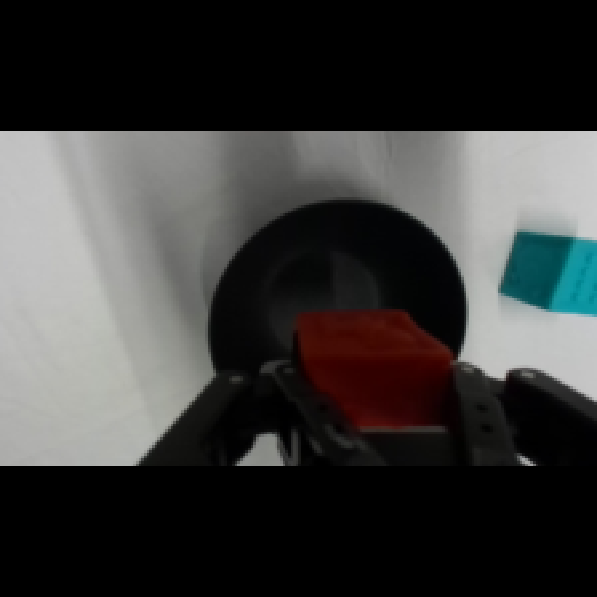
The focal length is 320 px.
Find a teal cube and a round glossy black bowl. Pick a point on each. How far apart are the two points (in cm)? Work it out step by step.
Teal cube: at (547, 273), depth ≈ 23.8 cm
Round glossy black bowl: at (347, 254), depth ≈ 25.4 cm
Gap across the image ≈ 14.6 cm
Depth gap = 25.4 − 23.8 = 1.6 cm
Straight-line distance = √(gap across the image² + depth gap²) = √(14.6² + 1.6²) = 14.7 cm
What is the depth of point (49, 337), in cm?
25.6
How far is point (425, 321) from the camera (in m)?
0.24
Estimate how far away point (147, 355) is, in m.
0.27
